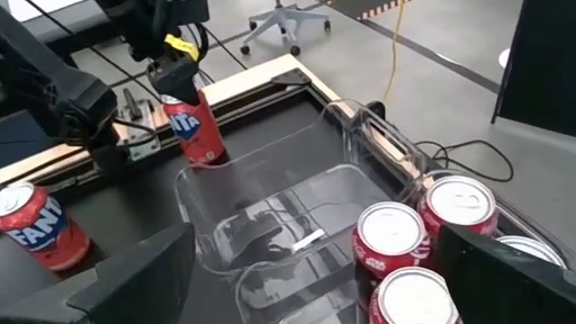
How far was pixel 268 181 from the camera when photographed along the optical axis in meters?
0.557

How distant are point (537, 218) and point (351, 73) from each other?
1357 millimetres

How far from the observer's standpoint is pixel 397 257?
0.291 meters

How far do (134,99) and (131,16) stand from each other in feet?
1.215

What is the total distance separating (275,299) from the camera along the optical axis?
41.5 centimetres

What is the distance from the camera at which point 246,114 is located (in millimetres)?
673

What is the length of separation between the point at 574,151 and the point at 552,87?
29.7 centimetres

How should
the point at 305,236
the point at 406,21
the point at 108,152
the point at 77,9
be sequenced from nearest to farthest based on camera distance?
the point at 305,236, the point at 108,152, the point at 77,9, the point at 406,21

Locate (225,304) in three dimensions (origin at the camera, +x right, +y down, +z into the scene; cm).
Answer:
(-7.4, 16.9, 42.4)

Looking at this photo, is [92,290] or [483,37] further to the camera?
[483,37]

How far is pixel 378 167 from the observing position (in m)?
0.534

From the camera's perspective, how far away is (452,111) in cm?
191.1

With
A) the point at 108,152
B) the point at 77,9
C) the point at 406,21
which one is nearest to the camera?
the point at 108,152

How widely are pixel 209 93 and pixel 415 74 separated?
1783mm

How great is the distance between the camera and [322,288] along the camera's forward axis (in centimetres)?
41.4

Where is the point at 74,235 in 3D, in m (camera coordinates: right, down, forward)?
(-0.291, 0.100, 0.485)

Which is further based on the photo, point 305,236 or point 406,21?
point 406,21

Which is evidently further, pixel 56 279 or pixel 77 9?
pixel 77 9

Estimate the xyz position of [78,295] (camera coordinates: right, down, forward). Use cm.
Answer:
(-3.6, 2.3, 6.1)

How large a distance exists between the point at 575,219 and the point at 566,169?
267 millimetres

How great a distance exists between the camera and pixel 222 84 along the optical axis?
773 millimetres

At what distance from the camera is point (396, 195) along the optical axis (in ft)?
1.619

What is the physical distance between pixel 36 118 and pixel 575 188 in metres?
1.840
